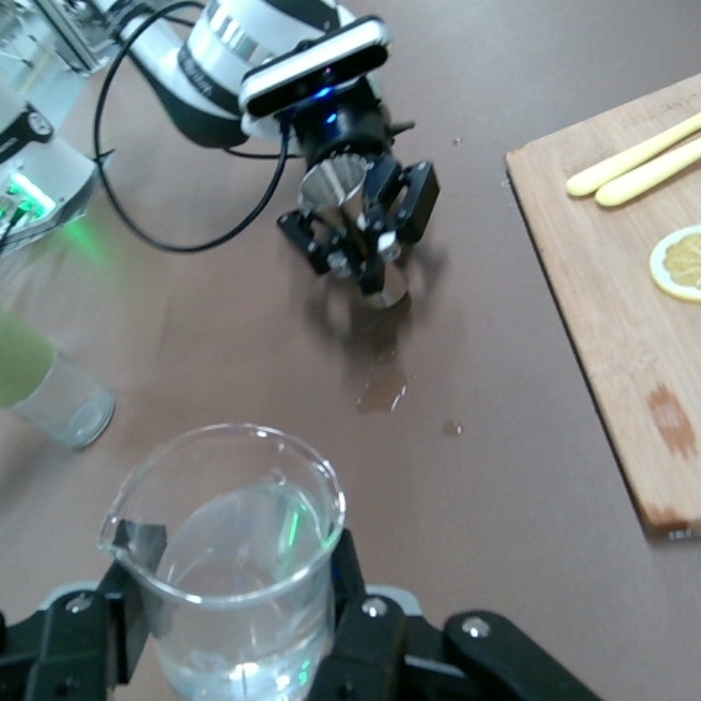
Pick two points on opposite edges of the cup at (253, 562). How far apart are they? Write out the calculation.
Real size ≈ 5.0 cm
Edge pixels: (116, 558), (329, 565)
Apparent size = sqrt((329 - 116)^2 + (565 - 558)^2) = 213 px
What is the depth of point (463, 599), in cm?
30.8
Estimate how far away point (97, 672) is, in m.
0.087
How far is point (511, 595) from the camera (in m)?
0.298
